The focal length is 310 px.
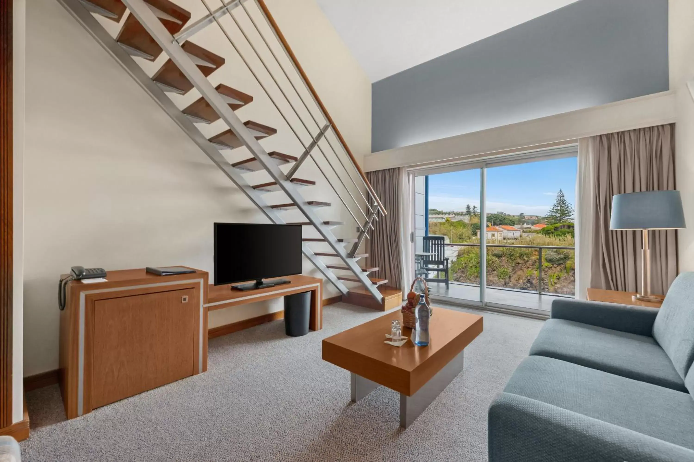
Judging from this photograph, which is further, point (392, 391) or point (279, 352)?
point (279, 352)

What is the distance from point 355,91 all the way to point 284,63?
1448mm

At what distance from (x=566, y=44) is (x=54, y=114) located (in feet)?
16.2

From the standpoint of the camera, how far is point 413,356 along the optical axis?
66.1 inches

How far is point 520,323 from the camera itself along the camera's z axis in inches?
139

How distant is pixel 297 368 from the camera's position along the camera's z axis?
242 cm

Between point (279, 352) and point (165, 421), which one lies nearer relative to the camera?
point (165, 421)

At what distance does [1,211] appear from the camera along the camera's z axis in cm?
150

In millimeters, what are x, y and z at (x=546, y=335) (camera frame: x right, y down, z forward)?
(1245, 653, 1924)

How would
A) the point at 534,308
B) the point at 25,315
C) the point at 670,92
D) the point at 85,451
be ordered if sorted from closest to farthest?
the point at 85,451, the point at 25,315, the point at 670,92, the point at 534,308

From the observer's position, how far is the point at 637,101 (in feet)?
9.59

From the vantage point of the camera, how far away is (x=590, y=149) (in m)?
3.22

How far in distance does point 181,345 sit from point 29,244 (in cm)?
122

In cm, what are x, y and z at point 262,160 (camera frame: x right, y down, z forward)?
(-72, -60, 261)

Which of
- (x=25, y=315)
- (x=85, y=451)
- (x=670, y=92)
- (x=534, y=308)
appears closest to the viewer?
(x=85, y=451)

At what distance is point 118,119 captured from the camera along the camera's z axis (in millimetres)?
2490

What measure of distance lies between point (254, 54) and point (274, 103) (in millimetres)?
1495

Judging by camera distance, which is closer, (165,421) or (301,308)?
(165,421)

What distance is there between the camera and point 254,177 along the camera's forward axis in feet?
11.3

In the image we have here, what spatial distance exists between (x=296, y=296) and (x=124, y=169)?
1.84 metres

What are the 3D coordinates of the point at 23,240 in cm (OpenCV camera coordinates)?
(-179, 5, 170)

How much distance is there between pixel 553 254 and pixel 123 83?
5.00 meters

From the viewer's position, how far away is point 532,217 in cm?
403
